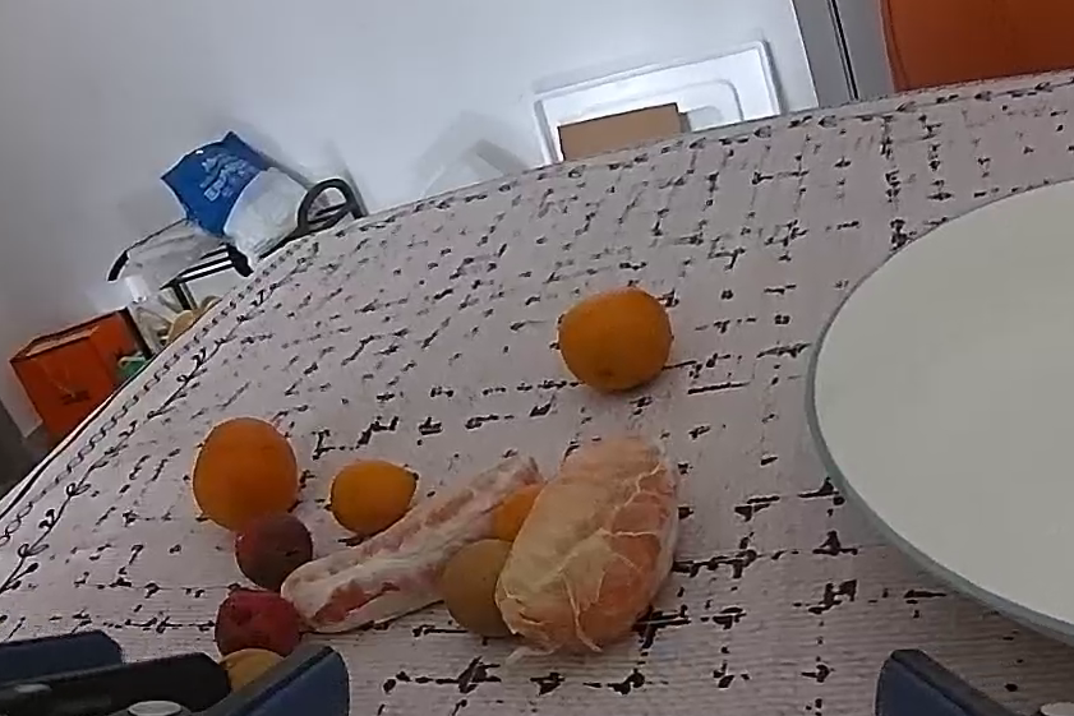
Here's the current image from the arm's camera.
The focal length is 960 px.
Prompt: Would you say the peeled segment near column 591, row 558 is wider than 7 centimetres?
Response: no

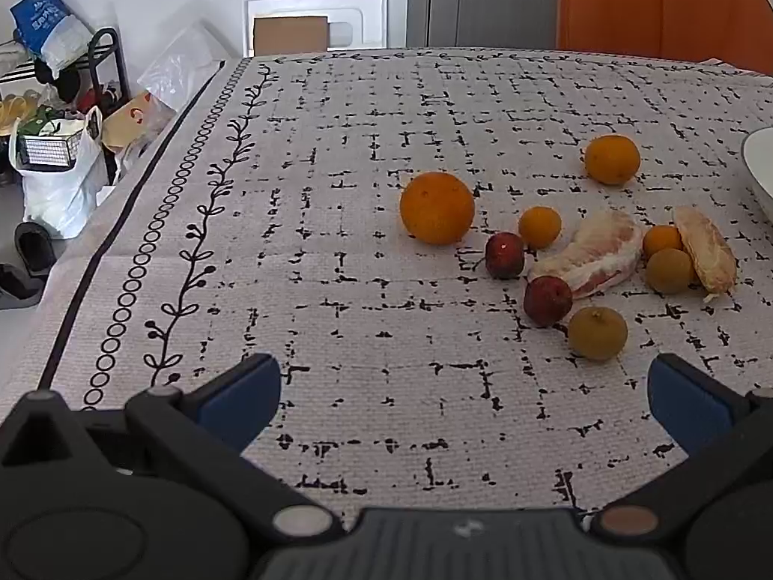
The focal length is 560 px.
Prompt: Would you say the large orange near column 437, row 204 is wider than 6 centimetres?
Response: no

